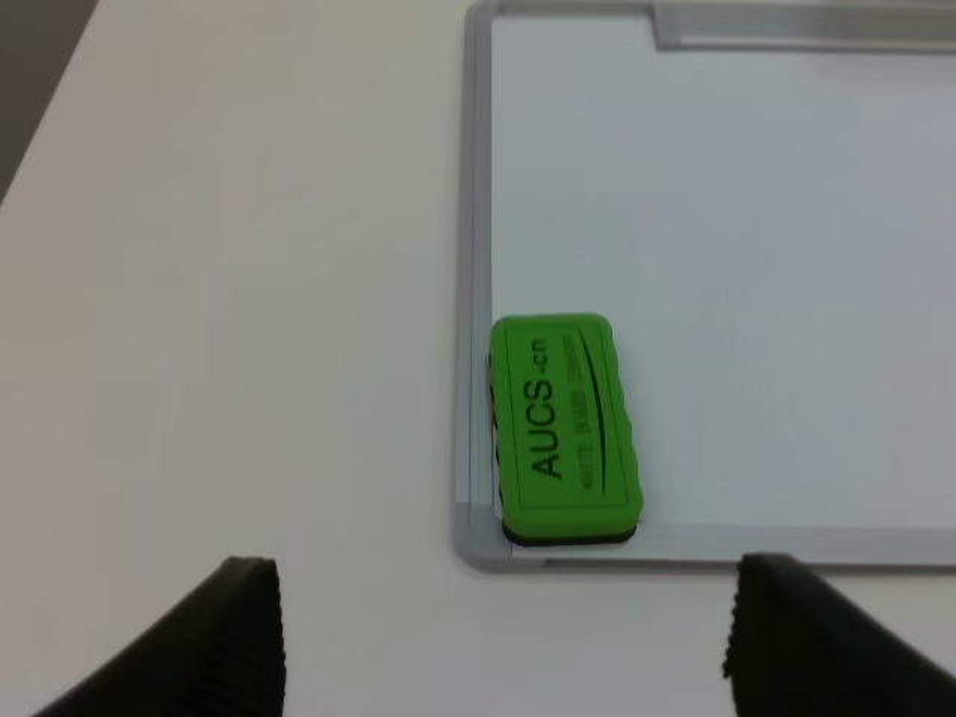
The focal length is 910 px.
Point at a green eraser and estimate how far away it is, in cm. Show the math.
Location: (566, 430)
Endpoints: (496, 435), (630, 423)
Span in the image = sqrt((630 - 496)^2 + (435 - 423)^2) = 135 px
Actual span: about 5.9 cm
Distance from the camera = focal length * actual span / span in the image = 910 * 5.9 / 135 = 39.8 cm
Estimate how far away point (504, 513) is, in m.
0.382
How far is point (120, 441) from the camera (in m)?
0.419
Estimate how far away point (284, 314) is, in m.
0.461
